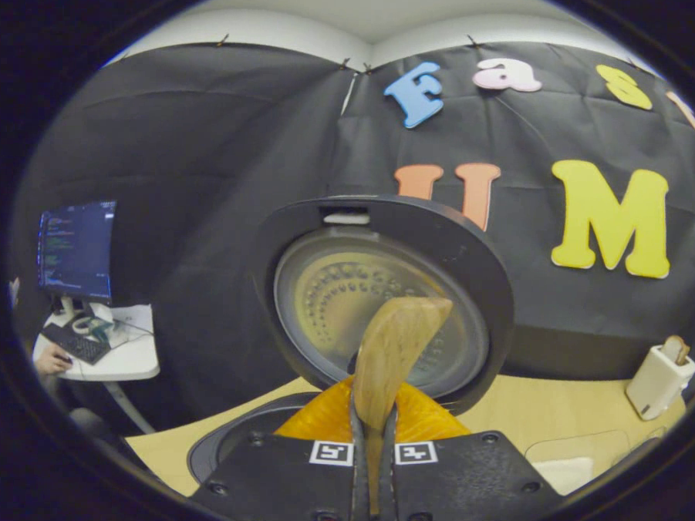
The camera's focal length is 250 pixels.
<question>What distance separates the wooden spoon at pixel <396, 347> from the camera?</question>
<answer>about 9.7 centimeters</answer>
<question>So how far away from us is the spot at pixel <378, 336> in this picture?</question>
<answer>about 9.7 centimeters</answer>
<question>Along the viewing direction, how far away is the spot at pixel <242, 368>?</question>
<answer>about 83.7 centimeters</answer>
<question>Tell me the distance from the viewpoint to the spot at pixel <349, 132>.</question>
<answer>about 86.7 centimeters</answer>
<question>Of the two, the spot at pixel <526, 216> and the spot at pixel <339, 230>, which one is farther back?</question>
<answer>the spot at pixel <526, 216></answer>
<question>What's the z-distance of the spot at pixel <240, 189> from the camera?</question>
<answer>about 77.4 centimeters</answer>
